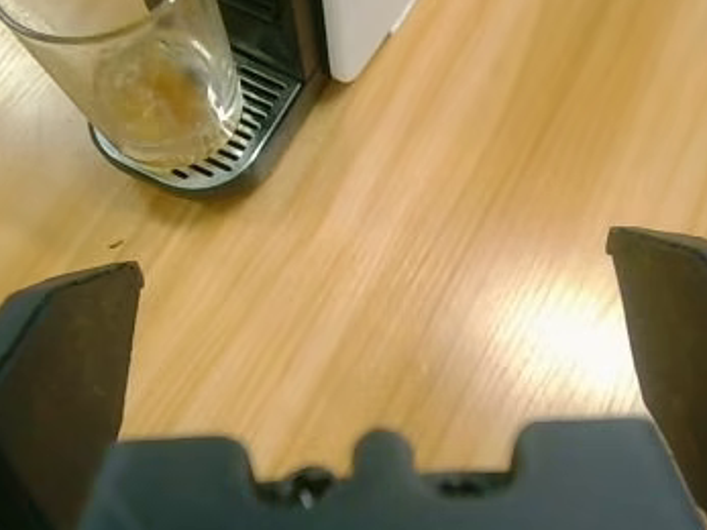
Report the depth value at the surface at (x=453, y=319).
=> 27 centimetres
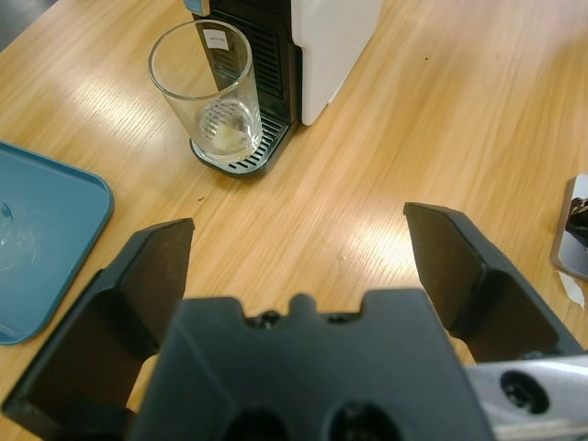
Report the depth value at the white coffee machine @ (x=326, y=45).
=> 23 centimetres
